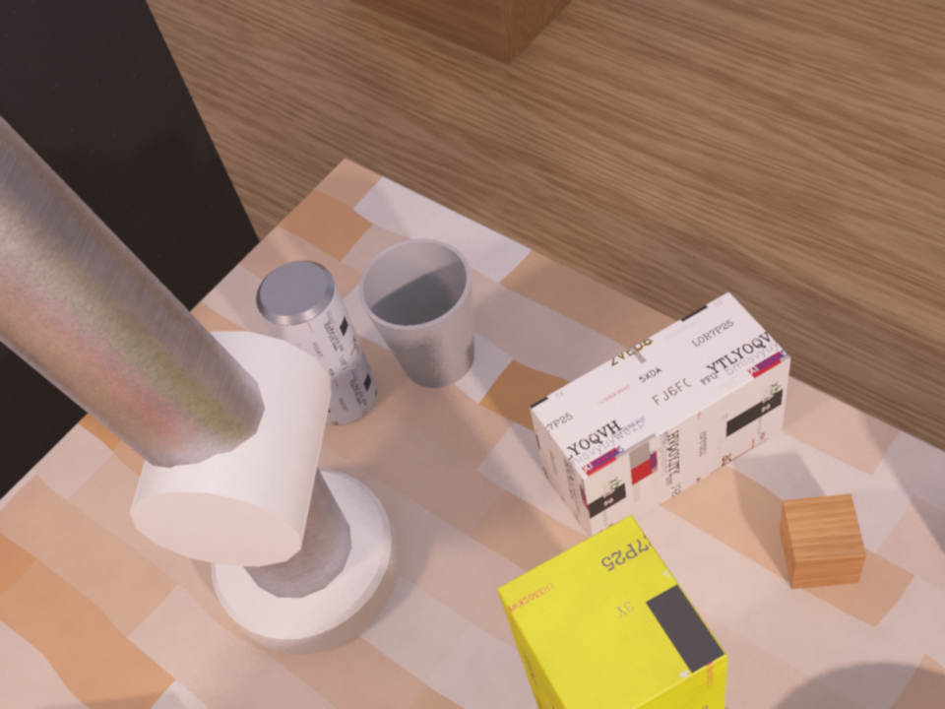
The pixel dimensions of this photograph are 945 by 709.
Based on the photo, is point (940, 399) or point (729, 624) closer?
point (729, 624)

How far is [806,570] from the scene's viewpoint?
70.9 cm

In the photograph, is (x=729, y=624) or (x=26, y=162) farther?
(x=729, y=624)

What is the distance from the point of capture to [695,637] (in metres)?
0.513

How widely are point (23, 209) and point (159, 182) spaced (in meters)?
0.717

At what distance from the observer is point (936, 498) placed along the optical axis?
2.464 ft

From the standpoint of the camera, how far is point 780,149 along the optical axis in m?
1.932

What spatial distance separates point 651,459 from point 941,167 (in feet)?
4.428

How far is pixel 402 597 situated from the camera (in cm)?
77.0

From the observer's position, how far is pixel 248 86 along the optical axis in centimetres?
223.1

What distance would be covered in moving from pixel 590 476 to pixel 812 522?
0.141m

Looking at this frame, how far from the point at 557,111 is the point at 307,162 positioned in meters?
0.455

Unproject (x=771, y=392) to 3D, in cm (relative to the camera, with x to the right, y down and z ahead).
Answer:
(19.1, 2.4, 74.3)

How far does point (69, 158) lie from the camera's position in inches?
42.11

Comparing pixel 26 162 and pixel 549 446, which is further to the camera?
pixel 549 446

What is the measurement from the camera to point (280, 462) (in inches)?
24.40

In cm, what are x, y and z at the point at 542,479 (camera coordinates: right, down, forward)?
(4.9, 8.6, 80.4)
